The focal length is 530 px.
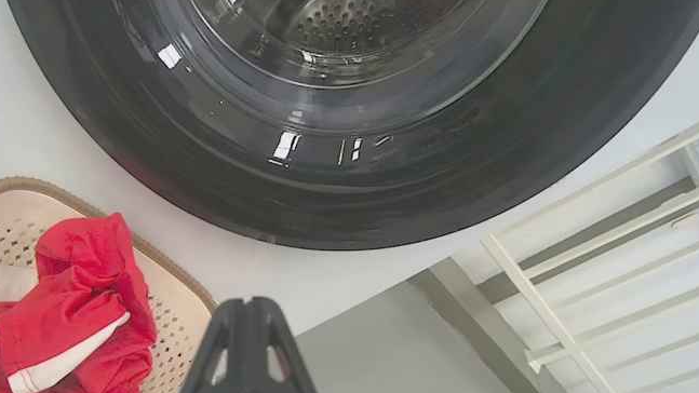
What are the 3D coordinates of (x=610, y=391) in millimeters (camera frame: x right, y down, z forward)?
(827, 629, 1812)

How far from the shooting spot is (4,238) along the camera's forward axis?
17.35 inches

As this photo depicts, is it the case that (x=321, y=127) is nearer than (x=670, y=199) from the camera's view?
Yes

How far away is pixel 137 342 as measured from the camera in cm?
40.7

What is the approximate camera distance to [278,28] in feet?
1.431

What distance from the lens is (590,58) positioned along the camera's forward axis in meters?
0.393

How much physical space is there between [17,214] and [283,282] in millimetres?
271

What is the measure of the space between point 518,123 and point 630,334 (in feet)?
5.340

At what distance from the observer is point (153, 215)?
497 mm

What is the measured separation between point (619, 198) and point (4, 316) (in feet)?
5.332

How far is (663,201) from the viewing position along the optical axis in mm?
1620

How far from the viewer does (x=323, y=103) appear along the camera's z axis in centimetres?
45.3

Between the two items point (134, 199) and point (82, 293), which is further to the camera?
point (134, 199)

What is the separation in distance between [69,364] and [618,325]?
1.766 m

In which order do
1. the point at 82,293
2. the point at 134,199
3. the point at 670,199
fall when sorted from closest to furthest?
the point at 82,293, the point at 134,199, the point at 670,199

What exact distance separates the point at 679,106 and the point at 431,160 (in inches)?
7.64

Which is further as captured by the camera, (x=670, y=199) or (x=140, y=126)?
(x=670, y=199)

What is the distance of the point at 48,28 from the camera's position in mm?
358

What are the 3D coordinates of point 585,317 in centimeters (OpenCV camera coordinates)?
(73.1, 38.8, 179.0)

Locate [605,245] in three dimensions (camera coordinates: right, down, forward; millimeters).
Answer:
(733, 148, 1675)

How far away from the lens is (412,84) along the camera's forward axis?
1.451ft

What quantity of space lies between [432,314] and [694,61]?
1189mm

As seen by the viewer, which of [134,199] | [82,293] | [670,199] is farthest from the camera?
[670,199]
